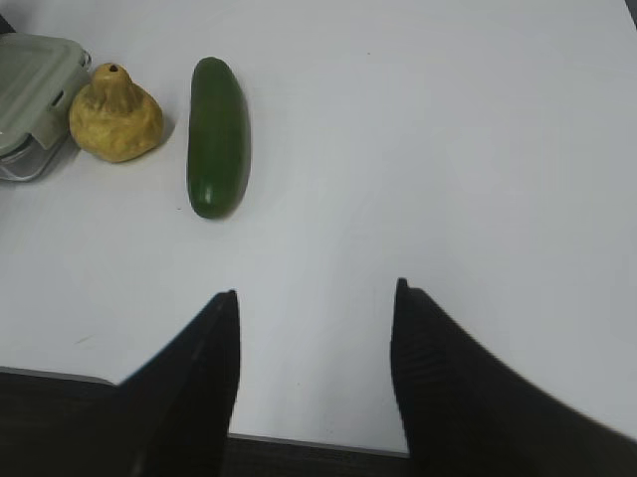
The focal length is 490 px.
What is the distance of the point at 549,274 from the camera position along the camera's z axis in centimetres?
36.4

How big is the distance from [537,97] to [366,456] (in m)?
0.357

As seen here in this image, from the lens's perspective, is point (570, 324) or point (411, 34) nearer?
point (570, 324)

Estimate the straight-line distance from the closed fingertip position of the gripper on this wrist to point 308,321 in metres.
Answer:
0.233

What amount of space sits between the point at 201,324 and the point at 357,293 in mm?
268

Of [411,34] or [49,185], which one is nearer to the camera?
[49,185]

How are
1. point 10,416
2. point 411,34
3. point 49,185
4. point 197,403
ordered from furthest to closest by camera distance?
point 411,34
point 49,185
point 10,416
point 197,403

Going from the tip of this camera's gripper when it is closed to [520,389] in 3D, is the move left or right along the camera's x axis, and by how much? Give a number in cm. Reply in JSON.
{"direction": "right", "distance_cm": 3.3}

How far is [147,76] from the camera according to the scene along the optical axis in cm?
50.3

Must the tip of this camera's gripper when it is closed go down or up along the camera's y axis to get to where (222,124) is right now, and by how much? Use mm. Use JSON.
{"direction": "up", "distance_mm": 106}

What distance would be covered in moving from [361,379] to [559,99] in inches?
12.85

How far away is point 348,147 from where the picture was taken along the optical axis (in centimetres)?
44.1

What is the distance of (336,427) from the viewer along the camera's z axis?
0.309 m

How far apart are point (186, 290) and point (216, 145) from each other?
11.9 cm

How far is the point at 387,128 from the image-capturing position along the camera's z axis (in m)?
0.452

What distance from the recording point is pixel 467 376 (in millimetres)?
81

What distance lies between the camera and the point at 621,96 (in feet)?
1.520

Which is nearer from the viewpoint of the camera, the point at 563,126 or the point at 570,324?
the point at 570,324

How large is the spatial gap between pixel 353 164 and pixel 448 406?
0.358 meters

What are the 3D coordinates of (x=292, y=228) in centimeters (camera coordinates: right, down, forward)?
(-2.3, 0.6, 39.5)

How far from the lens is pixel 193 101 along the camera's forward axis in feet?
1.431

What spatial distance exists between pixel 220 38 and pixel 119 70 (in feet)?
0.599

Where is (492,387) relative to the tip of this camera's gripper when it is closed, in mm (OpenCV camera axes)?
(28, 1, -43)

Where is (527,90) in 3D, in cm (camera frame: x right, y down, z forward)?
(19.8, -12.5, 47.2)

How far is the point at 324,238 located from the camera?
387 millimetres

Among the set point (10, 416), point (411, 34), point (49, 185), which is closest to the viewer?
point (10, 416)

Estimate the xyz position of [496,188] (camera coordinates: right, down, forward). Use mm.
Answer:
(146, -27, 410)
